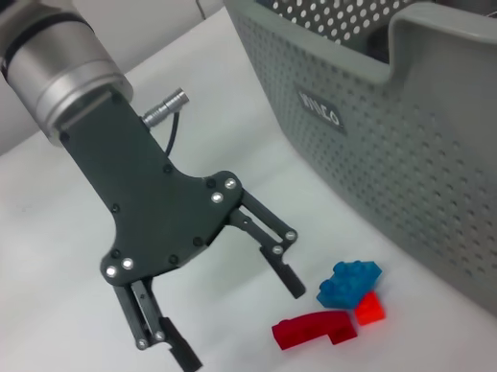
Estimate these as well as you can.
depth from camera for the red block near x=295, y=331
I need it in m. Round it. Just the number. 0.35
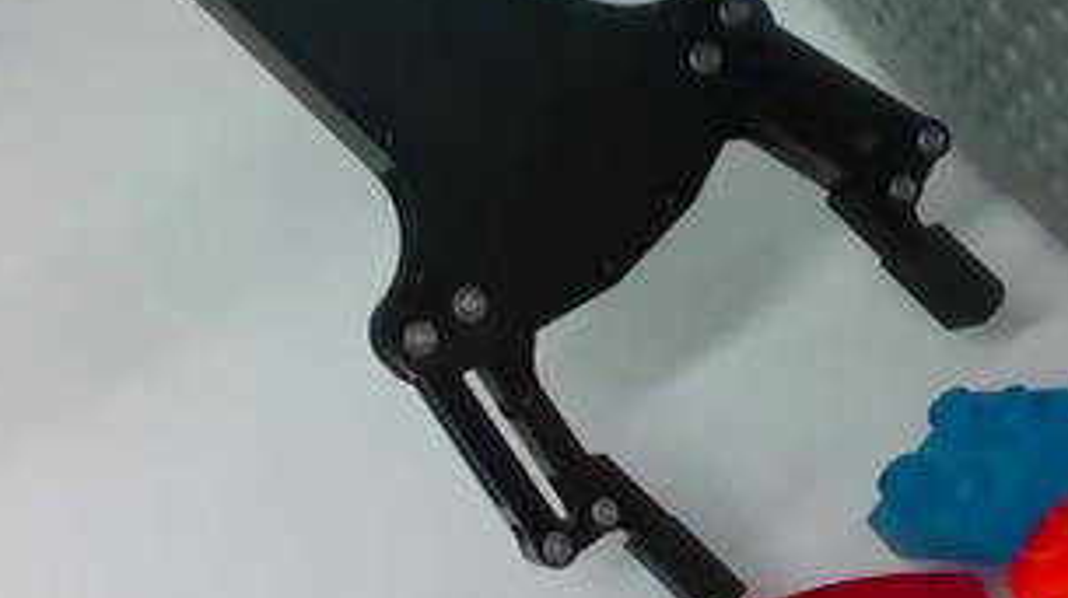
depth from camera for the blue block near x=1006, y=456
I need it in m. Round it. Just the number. 0.35
